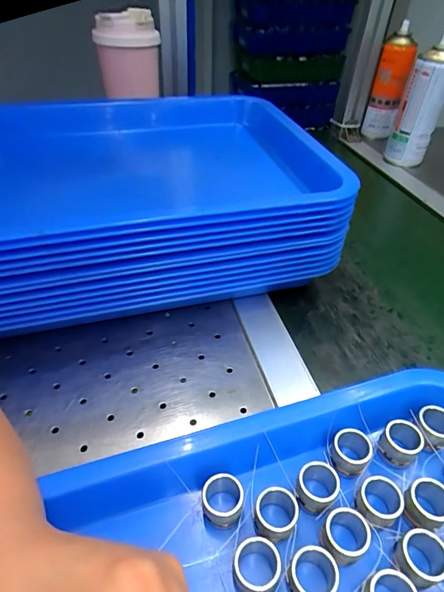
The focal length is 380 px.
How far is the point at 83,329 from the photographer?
353 millimetres

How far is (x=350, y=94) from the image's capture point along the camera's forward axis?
0.679m

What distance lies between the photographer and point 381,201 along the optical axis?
67.6 centimetres

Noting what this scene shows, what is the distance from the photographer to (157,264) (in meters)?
0.309

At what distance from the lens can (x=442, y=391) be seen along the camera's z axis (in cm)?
26.4

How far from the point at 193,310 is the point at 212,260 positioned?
0.070 m

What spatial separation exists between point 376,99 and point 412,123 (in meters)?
0.134

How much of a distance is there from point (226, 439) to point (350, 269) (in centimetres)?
27.0

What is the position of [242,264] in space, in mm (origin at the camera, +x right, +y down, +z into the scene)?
(18, -27, 333)

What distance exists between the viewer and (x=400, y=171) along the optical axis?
2.090 ft

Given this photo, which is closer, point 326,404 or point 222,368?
point 326,404

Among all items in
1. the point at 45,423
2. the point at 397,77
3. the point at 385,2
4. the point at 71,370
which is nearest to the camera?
the point at 45,423

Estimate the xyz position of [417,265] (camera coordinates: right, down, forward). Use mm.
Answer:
(227, -35, 442)

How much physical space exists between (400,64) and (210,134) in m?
0.397

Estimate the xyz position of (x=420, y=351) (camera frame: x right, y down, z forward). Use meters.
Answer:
(0.183, 0.051, 0.349)

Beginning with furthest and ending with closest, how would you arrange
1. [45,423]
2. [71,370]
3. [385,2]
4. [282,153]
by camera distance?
[385,2]
[282,153]
[71,370]
[45,423]

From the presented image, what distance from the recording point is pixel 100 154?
1.668ft

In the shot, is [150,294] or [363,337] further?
[363,337]

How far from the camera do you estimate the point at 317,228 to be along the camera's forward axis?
0.327 m

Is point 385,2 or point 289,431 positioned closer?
point 289,431

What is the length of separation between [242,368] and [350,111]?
0.583 m

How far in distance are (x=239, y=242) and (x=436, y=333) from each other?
0.696 ft

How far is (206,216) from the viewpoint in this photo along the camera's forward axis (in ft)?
0.959
